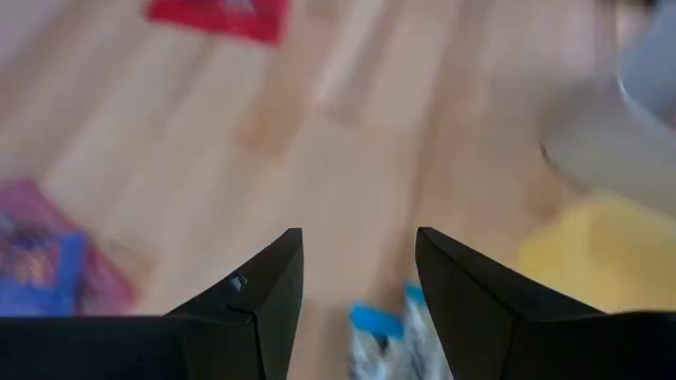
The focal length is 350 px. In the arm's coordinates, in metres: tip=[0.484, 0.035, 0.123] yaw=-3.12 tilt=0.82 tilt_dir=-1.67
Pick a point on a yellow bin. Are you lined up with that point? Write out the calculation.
Yellow bin: at (599, 257)
Spot straight below the gripper: (326, 300)
Error right in the picture ≈ 0.200 m
Error up in the picture ≈ 0.033 m
Picture right, in the arm's axes = (cos(yaw), sin(yaw)) = (cos(-3.12), sin(-3.12)) = (-1.000, -0.022)
Picture up, in the arm's axes = (-sin(yaw), cos(yaw)) = (0.022, -1.000)
Move = error right × picture right + error up × picture up = 0.200 × (-1.000, -0.022) + 0.033 × (0.022, -1.000) = (-0.199, -0.037) m
Target = tip + move = (0.484, 0.035) + (-0.199, -0.037) = (0.285, -0.002) m
Length of the move = √((-0.199)² + (-0.037)²) = 0.202 m
Lined up (within 0.02 m)? 0.202 ≥ 0.02, so no
